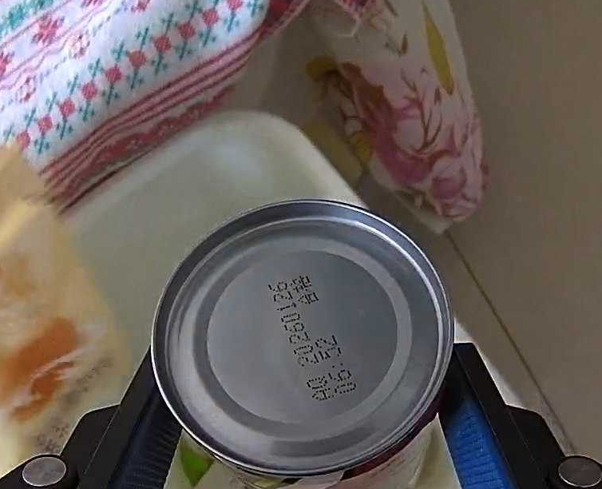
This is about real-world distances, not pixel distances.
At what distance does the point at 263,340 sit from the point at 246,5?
0.148 meters

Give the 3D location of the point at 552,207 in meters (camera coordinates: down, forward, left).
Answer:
(-0.028, 0.438, -0.207)

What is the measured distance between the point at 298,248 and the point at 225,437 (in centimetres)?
3.6

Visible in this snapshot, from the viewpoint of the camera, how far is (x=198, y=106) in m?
0.222

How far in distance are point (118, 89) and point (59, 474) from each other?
0.157m

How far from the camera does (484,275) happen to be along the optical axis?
0.433 meters

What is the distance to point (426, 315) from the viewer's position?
9.8 cm

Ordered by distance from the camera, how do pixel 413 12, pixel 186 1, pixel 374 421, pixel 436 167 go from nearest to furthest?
pixel 374 421, pixel 186 1, pixel 413 12, pixel 436 167

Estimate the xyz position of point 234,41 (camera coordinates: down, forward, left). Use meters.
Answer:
(-0.076, 0.204, 0.025)

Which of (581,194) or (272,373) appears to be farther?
(581,194)

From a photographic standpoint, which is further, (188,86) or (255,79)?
(255,79)

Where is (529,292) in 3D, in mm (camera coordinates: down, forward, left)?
(40, 424, -179)

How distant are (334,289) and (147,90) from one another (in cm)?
13.7

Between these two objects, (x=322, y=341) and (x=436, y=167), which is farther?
(x=436, y=167)

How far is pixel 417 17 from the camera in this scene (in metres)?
0.283

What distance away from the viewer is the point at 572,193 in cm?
43.8

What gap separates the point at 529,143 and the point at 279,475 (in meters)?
0.436

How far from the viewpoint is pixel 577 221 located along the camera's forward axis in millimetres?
431

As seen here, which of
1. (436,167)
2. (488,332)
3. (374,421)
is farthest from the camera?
(488,332)

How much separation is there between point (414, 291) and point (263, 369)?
0.097 feet

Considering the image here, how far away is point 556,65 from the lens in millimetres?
476

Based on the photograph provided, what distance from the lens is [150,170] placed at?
24.5 centimetres

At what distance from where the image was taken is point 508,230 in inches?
17.32
